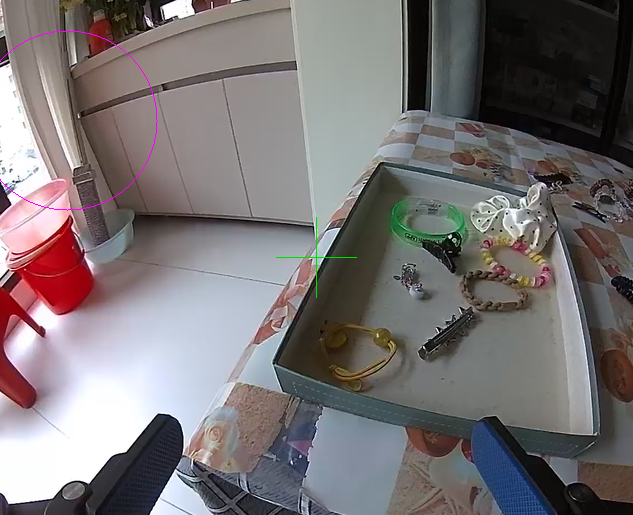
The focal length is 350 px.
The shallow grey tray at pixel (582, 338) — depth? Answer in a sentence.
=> The image puts the shallow grey tray at pixel (582, 338) at a depth of 19 cm.
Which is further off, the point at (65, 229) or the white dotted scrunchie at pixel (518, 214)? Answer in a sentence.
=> In terms of distance to the camera, between the point at (65, 229) and the white dotted scrunchie at pixel (518, 214) the larger belongs to the point at (65, 229).
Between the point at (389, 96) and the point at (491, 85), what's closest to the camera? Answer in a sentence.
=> In the comparison between the point at (389, 96) and the point at (491, 85), the closer to the camera is the point at (389, 96).
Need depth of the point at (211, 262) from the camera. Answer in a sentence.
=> Relative to the camera, the point at (211, 262) sits at a depth of 127 cm.
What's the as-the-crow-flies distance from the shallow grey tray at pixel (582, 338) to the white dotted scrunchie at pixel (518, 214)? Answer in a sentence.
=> The real-world distance between the shallow grey tray at pixel (582, 338) and the white dotted scrunchie at pixel (518, 214) is approximately 15 cm.
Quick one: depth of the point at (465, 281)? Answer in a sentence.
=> The scene depth at the point at (465, 281) is 27 cm.
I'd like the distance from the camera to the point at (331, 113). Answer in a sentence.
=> From the viewpoint of this photo, the point at (331, 113) is 84 cm away.
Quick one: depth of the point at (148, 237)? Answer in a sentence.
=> The depth of the point at (148, 237) is 147 cm.
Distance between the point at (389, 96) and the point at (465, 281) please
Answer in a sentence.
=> The segment joining the point at (389, 96) and the point at (465, 281) has a length of 64 cm.
